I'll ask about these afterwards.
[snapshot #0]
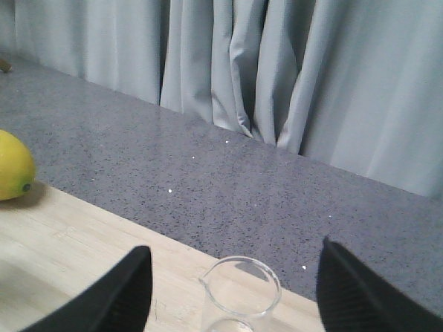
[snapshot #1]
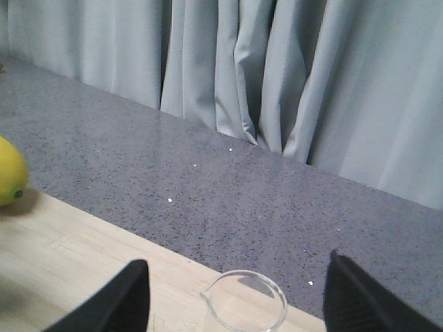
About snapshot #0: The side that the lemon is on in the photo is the left.
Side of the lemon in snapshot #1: left.
